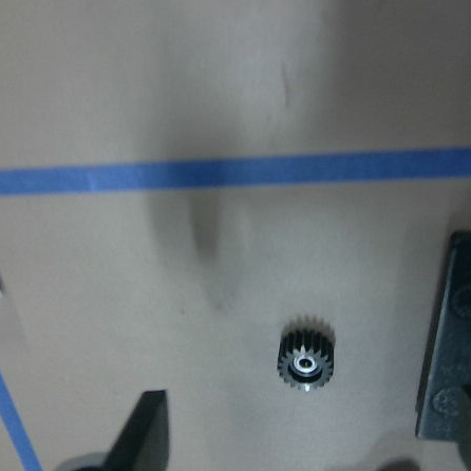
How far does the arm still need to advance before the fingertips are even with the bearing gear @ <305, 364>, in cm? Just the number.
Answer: 2.9
